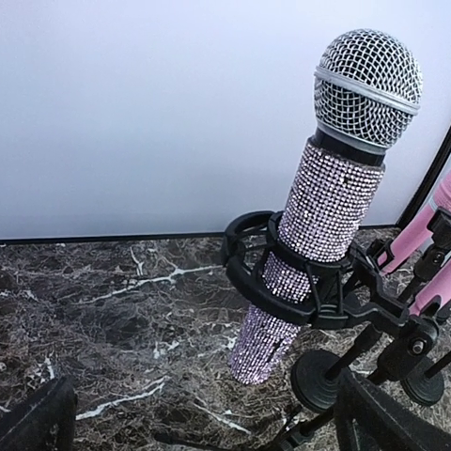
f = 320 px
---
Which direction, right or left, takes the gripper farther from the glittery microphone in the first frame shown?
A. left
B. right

A

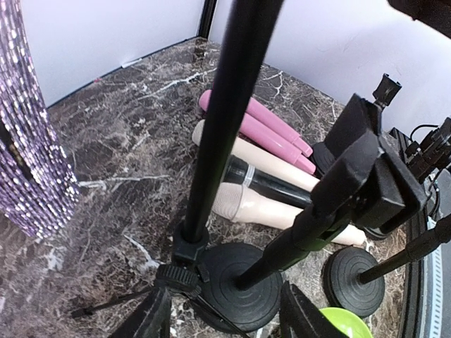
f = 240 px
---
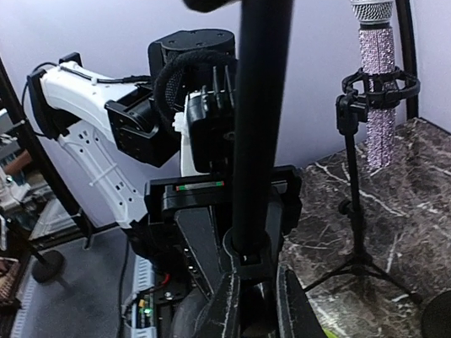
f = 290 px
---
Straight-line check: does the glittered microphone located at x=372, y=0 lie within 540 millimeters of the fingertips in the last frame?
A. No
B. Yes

B

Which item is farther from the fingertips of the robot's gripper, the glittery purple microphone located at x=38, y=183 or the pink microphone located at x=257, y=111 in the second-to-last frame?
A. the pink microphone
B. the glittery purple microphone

A

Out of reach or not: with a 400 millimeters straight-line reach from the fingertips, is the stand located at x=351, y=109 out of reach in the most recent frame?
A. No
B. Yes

A

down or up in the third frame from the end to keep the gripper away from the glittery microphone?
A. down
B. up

A

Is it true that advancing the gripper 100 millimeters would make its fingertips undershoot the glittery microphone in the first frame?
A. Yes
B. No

B

